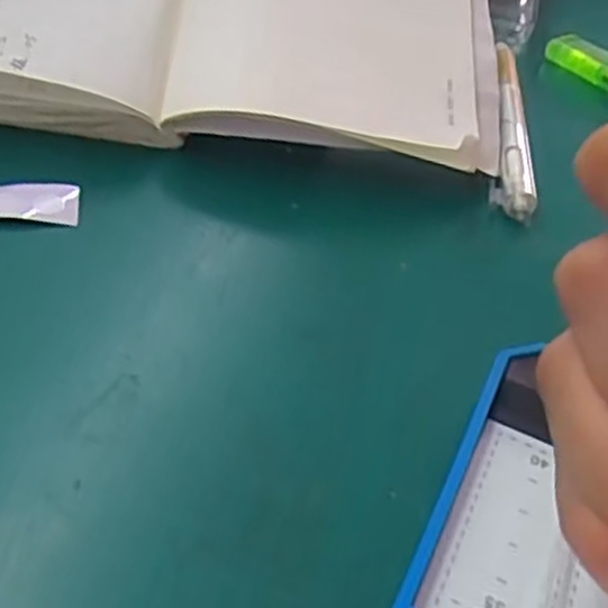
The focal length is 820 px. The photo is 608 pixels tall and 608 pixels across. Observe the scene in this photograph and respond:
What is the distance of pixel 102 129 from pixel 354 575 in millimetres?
182

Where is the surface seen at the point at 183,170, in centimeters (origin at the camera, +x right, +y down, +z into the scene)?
(-4.4, -4.9, 29.5)

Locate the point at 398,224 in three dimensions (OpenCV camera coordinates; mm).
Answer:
(32, -27, 281)

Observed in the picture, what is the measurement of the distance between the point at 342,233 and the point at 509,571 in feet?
0.41

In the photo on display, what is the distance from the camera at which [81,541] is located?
17.9cm

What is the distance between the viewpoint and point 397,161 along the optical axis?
293mm

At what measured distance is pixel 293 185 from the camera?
0.943 feet

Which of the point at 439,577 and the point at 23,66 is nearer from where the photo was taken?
the point at 439,577

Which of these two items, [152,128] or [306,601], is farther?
[152,128]

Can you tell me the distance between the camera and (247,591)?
7.07 inches

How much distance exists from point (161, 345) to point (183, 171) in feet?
0.30

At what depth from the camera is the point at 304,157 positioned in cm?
29.4

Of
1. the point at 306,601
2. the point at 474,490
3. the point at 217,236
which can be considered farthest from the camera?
the point at 217,236

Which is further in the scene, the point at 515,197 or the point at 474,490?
the point at 515,197

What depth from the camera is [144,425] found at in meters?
0.20

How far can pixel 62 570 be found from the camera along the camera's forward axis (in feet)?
0.56

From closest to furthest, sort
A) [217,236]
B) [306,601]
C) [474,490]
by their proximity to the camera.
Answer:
1. [306,601]
2. [474,490]
3. [217,236]

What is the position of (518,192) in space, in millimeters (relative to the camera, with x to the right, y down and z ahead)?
(74, -39, 289)

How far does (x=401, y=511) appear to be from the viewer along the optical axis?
199mm

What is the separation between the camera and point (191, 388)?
21.8 centimetres

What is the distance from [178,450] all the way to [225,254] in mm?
73

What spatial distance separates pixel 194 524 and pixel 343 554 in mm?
35
